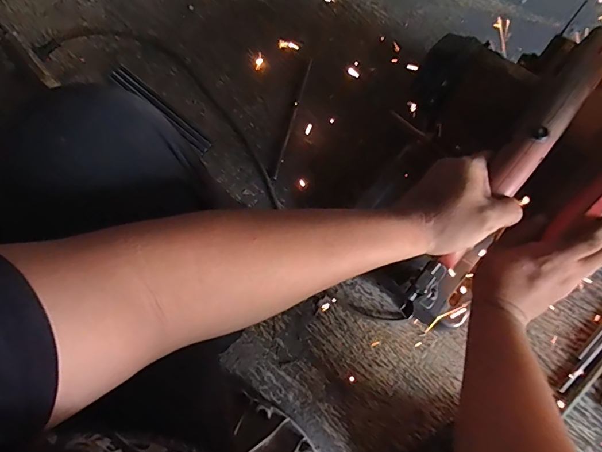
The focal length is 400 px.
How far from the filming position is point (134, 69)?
0.830 metres

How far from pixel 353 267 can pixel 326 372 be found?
411mm

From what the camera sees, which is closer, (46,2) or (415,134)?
(415,134)

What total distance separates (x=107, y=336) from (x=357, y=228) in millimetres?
191

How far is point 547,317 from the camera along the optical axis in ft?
2.266

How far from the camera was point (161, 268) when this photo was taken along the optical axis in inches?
9.68

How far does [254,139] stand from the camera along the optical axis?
0.800 meters

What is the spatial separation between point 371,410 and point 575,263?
16.55 inches

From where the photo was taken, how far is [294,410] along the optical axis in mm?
666

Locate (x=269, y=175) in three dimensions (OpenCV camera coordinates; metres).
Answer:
(-0.060, -0.097, 0.773)

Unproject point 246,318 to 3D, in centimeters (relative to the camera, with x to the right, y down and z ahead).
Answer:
(-3.9, 6.7, 29.4)

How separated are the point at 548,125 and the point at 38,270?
403mm

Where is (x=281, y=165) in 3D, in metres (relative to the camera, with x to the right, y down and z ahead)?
(-0.037, -0.115, 0.777)

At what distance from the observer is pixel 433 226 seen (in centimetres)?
34.5

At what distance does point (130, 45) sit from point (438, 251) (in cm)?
79.8

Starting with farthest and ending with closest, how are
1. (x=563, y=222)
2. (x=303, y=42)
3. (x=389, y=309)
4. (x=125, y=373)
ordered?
(x=303, y=42), (x=389, y=309), (x=563, y=222), (x=125, y=373)

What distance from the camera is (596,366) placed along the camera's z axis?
0.654 m

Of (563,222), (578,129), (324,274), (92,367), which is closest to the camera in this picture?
(92,367)

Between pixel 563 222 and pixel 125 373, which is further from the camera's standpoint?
pixel 563 222

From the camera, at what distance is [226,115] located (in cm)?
81.5

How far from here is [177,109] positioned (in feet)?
2.679

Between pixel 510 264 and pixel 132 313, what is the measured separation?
33.8cm

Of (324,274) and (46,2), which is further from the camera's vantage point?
(46,2)
